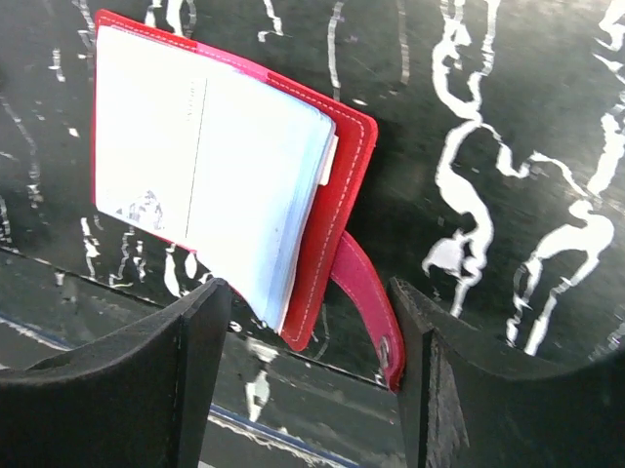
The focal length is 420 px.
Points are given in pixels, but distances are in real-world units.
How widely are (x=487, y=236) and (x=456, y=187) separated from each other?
0.02 metres

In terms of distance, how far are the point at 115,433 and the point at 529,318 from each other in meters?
0.16

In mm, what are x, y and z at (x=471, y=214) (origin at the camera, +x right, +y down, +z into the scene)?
(63, -8, 165)

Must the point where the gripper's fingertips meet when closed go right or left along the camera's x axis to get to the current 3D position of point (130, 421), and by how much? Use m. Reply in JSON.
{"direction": "left", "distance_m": 0.030}

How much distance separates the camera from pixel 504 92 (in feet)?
0.48

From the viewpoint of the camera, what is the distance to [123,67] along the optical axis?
0.624ft

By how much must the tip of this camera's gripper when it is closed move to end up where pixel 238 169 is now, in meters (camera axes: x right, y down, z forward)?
(-0.027, -0.046, 0.025)

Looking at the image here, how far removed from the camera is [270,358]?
24.1 cm

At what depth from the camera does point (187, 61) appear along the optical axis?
0.17 metres

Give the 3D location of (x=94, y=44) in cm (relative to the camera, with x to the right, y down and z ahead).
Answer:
(-10.8, -9.4, 21.3)

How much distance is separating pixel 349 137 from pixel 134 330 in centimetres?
9.1

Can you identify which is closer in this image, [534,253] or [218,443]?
[534,253]

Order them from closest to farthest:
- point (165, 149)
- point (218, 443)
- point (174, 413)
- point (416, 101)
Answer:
point (174, 413), point (416, 101), point (165, 149), point (218, 443)

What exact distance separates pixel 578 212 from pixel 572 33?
0.06m

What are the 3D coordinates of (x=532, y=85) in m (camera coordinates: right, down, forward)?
(0.075, -0.051, 0.141)

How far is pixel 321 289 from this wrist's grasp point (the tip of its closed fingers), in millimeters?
20

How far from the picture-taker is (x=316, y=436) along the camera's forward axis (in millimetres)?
247

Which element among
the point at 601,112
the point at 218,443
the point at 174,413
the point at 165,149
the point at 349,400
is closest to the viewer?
the point at 174,413

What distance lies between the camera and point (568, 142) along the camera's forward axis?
143 millimetres

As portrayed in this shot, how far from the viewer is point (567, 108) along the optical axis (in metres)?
0.14

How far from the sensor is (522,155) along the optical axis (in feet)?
0.49

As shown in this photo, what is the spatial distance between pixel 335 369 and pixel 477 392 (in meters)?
0.16

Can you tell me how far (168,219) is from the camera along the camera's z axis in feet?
0.67

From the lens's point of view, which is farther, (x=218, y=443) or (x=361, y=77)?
(x=218, y=443)

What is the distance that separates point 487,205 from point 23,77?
0.837ft

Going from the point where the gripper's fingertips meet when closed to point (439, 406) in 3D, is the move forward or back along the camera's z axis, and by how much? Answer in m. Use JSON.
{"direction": "back", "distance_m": 0.063}
